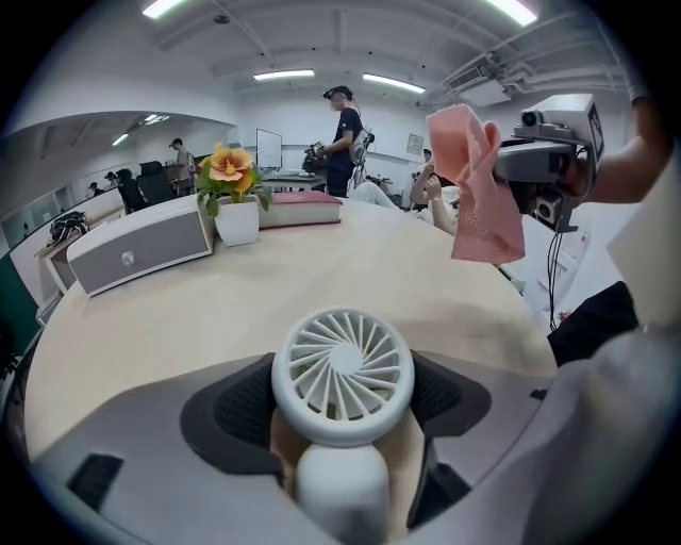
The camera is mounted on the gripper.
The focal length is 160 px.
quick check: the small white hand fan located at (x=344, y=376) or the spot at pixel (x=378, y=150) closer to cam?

small white hand fan located at (x=344, y=376)

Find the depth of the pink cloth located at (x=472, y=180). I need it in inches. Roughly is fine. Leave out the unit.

3

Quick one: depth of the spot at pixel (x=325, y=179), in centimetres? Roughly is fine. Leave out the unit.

178

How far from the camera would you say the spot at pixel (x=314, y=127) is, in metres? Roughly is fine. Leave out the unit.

3.31

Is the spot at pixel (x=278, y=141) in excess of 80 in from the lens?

Yep.

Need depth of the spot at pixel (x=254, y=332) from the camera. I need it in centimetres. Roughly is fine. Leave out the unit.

12

